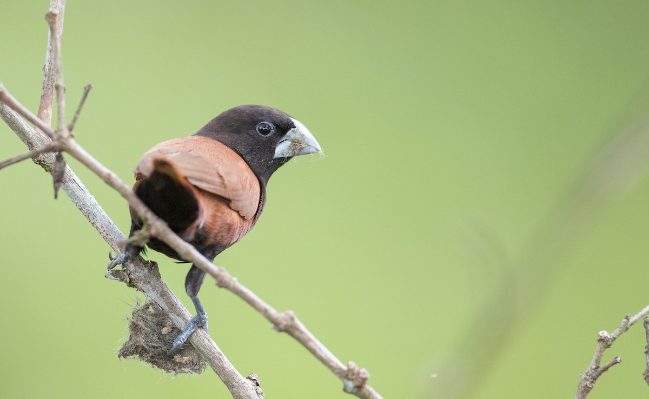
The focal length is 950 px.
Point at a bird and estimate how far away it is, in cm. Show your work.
Position in the image: (213, 187)
Edges: (114, 266), (273, 109)
Span in pixels = √((273 − 114)² + (266 − 109)²) = 223 px
Actual span ≈ 5.0 cm
Distance from the camera = focal length × actual span ÷ span in pixels = 950 × 5.0 ÷ 223 = 21.3 cm
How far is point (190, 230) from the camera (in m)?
0.207
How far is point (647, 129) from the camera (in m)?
0.124
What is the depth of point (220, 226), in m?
0.208
